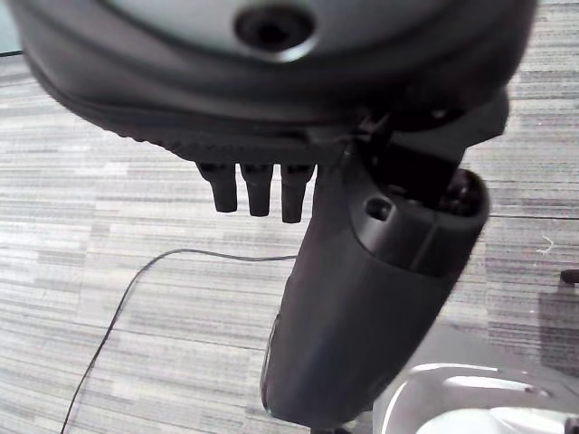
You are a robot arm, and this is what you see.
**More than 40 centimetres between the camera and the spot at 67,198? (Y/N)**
Y.

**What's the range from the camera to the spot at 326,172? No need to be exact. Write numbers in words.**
Seven centimetres.

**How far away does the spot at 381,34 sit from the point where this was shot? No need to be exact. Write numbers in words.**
Four centimetres.

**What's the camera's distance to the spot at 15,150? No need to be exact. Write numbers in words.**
Ninety-three centimetres.

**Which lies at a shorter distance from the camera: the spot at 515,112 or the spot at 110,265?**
The spot at 515,112.

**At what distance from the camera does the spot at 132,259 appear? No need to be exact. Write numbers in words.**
Seventy-seven centimetres.

